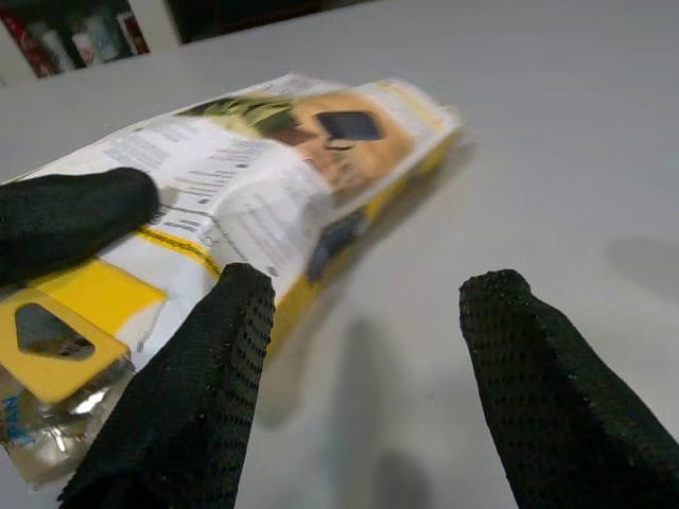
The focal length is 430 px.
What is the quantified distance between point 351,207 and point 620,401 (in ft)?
0.40

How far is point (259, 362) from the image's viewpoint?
0.09 m

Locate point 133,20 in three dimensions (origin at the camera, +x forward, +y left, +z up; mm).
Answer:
(871, 417, 465)

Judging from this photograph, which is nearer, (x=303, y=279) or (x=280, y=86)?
(x=303, y=279)

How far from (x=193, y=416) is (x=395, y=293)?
0.402ft

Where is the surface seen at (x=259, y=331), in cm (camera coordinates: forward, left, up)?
(8.8, 1.6, -1.7)

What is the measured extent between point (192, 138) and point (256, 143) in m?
0.03

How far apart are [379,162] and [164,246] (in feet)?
0.30

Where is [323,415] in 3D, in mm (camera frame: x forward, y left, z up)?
(138, 5, -53)

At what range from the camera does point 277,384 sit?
0.15 meters

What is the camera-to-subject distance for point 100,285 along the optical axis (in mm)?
129

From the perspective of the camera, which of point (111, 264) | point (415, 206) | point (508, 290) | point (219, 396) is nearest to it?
point (219, 396)

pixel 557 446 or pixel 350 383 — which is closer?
pixel 557 446

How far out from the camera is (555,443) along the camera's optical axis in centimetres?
6.5

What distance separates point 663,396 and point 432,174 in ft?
0.46

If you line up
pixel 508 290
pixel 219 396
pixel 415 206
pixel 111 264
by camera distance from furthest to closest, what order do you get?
1. pixel 415 206
2. pixel 111 264
3. pixel 508 290
4. pixel 219 396

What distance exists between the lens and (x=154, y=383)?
0.06m

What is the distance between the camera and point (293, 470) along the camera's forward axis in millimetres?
126

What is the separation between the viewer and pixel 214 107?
197mm

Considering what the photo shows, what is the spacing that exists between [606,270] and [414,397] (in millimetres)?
88

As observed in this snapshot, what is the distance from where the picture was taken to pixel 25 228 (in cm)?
12.0

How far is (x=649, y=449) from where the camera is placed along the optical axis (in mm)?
55

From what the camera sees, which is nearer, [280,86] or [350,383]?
[350,383]
